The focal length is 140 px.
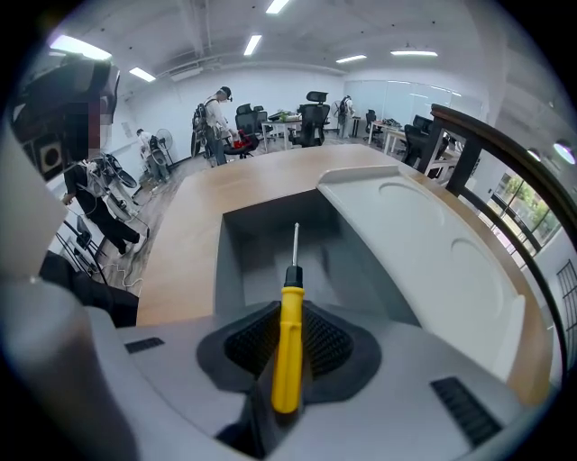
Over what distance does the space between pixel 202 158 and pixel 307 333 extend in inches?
196.98

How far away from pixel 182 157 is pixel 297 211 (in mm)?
5456

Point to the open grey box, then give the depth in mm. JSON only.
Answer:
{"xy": [249, 248], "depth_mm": 180}

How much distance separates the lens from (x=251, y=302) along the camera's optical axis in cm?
13.7

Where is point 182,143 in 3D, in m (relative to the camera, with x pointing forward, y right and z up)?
(3.193, -3.421, 2.949)

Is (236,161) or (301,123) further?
(301,123)

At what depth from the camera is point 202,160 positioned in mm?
3250

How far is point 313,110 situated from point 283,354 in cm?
241.1

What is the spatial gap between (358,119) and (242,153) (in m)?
4.663

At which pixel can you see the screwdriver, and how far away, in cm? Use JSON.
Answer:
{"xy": [288, 315], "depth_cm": 10.0}

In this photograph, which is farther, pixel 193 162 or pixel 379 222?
pixel 193 162

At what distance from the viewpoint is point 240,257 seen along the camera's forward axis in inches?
6.66

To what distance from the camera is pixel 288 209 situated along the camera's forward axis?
6.62 inches

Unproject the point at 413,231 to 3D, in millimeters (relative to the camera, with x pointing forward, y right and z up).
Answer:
(98, 112, 3)

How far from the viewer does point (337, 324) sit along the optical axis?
0.216 feet

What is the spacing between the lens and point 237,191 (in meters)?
0.300

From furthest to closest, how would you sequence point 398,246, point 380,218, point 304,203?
point 304,203 → point 380,218 → point 398,246

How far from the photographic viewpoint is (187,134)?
10.193 feet

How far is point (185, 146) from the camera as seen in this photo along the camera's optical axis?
10.773 feet
